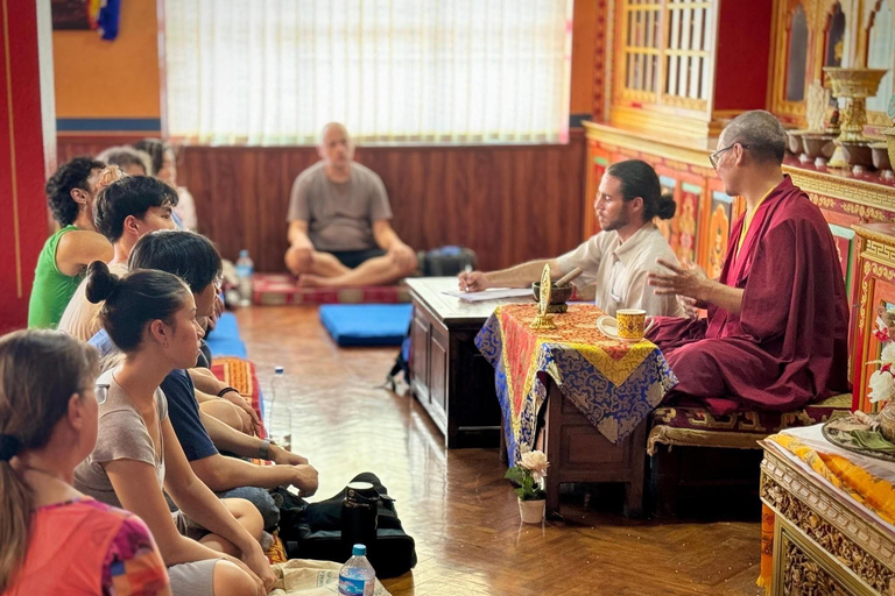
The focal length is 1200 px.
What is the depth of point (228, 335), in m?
5.984
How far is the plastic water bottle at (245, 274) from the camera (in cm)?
785.7
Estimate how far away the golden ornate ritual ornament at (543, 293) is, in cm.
423.4
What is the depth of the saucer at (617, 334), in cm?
403.9
